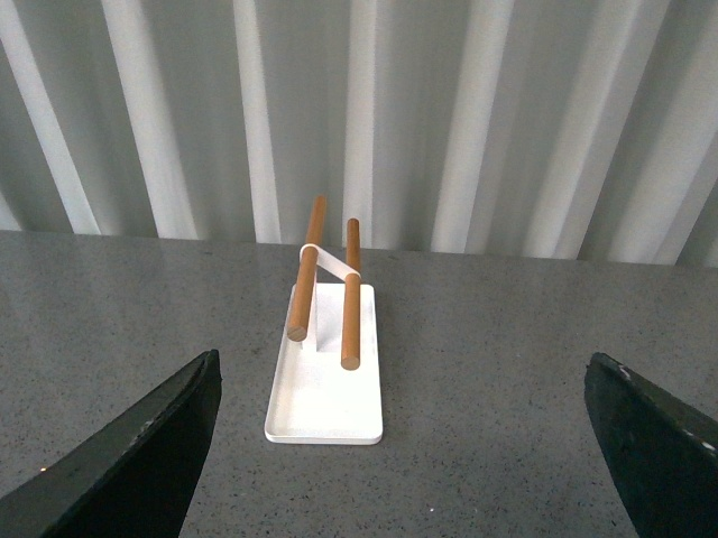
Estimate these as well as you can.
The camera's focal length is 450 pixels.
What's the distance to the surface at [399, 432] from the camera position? 40.9 centimetres
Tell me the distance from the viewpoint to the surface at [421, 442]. 40.0 centimetres
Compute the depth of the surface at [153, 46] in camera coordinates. 55.7 centimetres
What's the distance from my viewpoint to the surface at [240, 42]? 54.7 centimetres
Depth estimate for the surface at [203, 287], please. 60.3 centimetres
